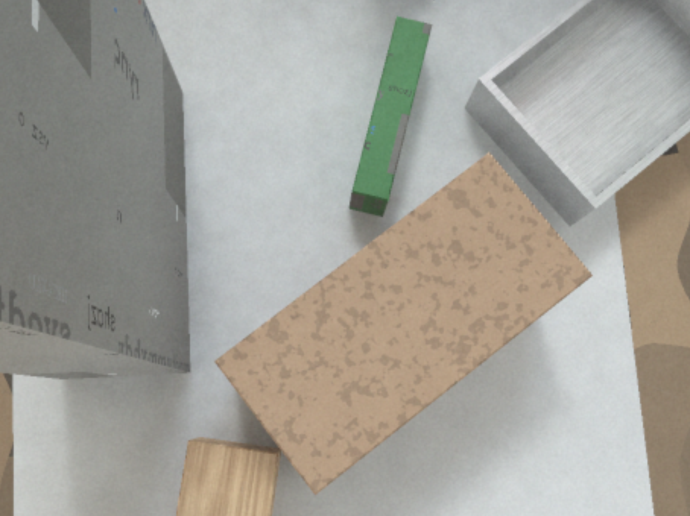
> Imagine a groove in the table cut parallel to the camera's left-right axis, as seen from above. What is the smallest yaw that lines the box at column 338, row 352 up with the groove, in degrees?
roughly 38 degrees
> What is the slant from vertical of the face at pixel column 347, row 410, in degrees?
roughly 90 degrees
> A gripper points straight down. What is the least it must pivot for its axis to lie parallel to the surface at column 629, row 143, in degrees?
roughly 90 degrees
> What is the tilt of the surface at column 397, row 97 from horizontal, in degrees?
roughly 0 degrees
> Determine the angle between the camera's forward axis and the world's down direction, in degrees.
roughly 13 degrees
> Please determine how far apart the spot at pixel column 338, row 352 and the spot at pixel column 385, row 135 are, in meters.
roughly 0.109 m
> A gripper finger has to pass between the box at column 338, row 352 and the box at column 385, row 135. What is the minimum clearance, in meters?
roughly 0.015 m
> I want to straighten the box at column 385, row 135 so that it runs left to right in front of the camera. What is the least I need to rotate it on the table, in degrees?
roughly 76 degrees
